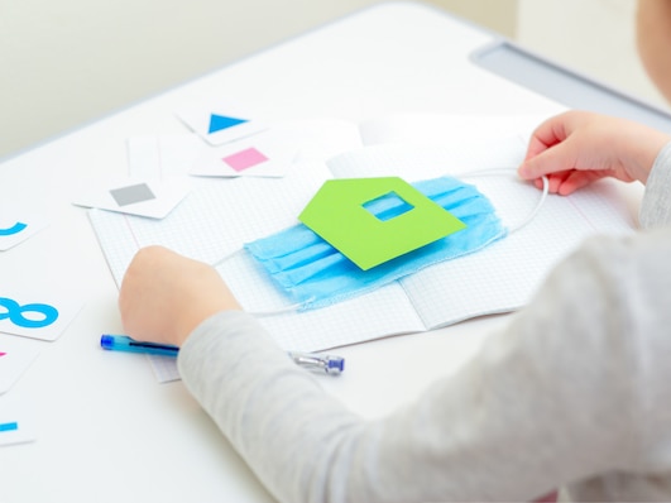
In this picture, how far from the camera is the blue ballpoint pen?
Answer:
87.0 centimeters
How much distance separates the camera from the blue medical mask?
Answer:
91.8 centimeters
What depth would a depth sensor at the camera report for the squared notebook paper?
Answer:
90.6 centimeters
What is the depth value of the spot at 75,250?
Answer:
94.8 centimeters
